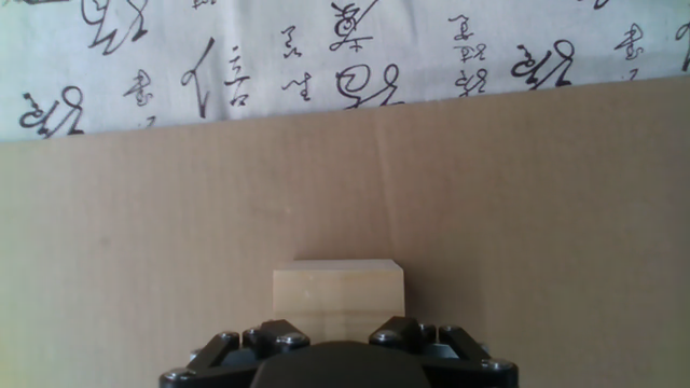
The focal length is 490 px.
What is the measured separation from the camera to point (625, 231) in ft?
0.95

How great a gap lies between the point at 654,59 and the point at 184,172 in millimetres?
296

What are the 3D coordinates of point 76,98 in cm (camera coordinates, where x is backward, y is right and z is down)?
(-30.0, -16.7, -5.6)

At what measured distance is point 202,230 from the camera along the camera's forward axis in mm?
287

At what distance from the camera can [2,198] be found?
28.7 cm

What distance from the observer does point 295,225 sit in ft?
0.94

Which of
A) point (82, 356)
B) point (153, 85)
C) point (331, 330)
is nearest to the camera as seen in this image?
point (331, 330)

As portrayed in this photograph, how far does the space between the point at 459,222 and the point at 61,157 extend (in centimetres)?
24.0

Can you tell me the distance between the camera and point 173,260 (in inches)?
11.20

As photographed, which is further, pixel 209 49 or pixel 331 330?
pixel 209 49

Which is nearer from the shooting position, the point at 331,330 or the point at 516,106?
the point at 331,330

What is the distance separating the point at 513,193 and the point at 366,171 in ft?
0.29

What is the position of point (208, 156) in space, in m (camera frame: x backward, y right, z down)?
(-0.293, -0.084, -0.020)

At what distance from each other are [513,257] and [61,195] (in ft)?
0.88

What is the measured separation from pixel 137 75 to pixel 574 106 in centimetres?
26.9

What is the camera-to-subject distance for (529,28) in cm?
30.4

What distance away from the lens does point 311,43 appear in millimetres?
305

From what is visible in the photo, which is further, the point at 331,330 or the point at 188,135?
the point at 188,135

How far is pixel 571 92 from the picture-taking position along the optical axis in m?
0.30

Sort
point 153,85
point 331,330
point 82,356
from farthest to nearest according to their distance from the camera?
point 153,85
point 82,356
point 331,330

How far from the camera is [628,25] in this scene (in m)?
0.30

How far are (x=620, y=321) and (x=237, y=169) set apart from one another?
24.0cm

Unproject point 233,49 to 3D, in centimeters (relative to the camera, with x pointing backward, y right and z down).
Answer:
(-30.4, -7.2, -8.8)
